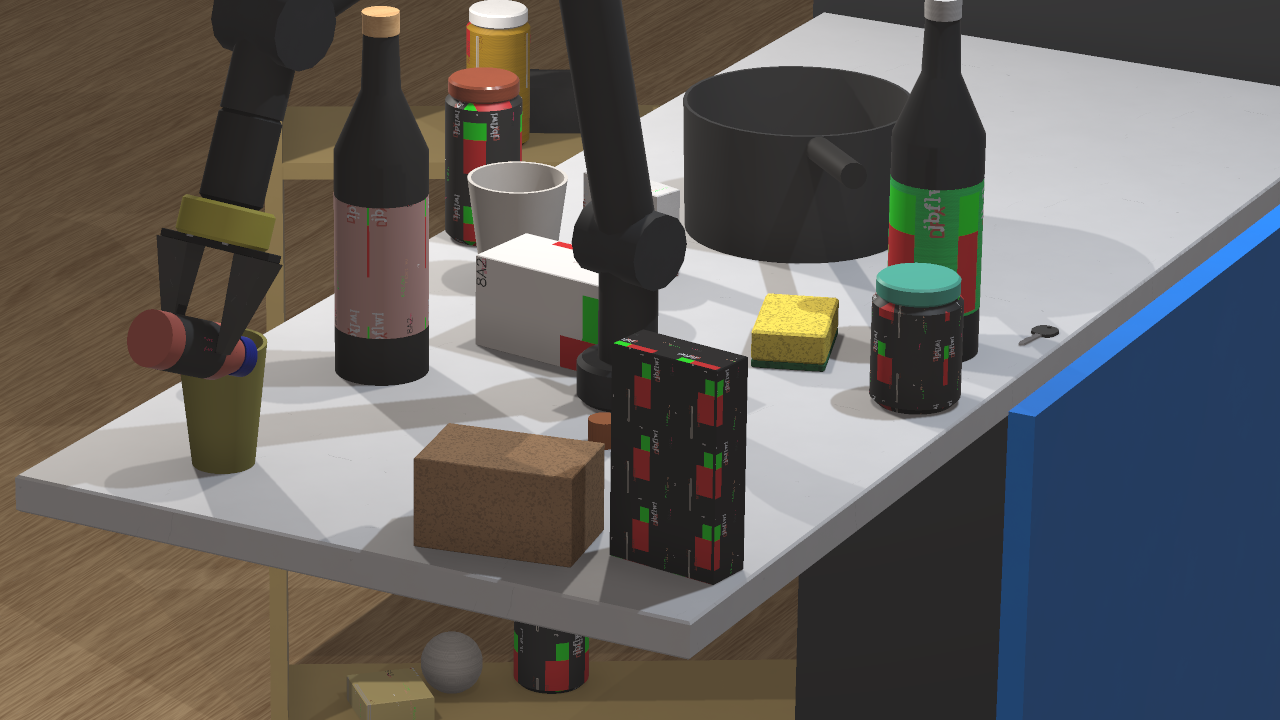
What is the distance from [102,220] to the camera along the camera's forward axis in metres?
7.34

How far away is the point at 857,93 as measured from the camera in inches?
187.68

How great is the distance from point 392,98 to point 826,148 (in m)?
0.43

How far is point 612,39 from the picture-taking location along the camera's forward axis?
4.17m

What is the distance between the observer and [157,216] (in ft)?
24.13

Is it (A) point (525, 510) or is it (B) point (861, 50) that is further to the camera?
(B) point (861, 50)

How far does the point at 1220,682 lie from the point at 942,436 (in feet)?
0.99

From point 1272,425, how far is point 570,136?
5.180 feet

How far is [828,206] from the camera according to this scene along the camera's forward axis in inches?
181.86

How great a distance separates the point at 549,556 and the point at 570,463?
0.07 meters

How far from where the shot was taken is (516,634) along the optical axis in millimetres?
5838

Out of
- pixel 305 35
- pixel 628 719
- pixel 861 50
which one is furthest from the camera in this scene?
pixel 628 719

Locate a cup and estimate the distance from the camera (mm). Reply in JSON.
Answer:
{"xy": [225, 416], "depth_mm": 4141}

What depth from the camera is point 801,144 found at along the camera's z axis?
459.5 cm

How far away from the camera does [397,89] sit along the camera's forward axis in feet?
14.07

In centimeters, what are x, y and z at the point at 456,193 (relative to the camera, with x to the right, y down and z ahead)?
(-15.7, -14.3, 465.3)

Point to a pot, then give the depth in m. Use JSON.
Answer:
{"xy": [790, 163], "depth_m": 4.602}

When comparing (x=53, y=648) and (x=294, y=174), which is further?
(x=53, y=648)

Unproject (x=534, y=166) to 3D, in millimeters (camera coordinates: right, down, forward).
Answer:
(-89, -163, 4576)
